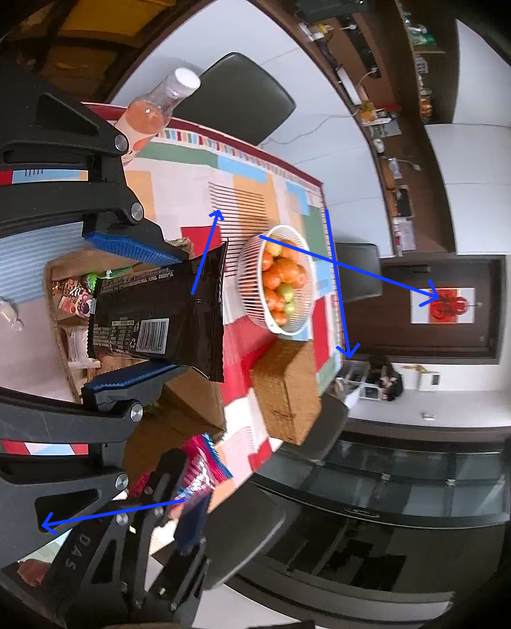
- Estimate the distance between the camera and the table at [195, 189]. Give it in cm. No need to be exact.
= 43
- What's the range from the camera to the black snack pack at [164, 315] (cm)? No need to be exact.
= 11
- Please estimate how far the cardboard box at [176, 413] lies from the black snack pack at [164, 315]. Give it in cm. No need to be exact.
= 28
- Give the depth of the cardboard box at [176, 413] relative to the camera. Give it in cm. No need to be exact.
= 33
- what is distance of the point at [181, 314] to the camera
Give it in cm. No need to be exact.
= 10
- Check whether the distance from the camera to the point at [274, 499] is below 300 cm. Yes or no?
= Yes
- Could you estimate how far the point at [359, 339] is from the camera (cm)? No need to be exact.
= 235
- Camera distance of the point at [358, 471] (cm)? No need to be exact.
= 128
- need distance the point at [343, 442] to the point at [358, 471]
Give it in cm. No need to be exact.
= 37
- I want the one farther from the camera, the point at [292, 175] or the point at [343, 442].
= point at [343, 442]
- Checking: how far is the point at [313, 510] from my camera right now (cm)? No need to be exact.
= 108
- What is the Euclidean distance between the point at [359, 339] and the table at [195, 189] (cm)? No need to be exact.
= 239
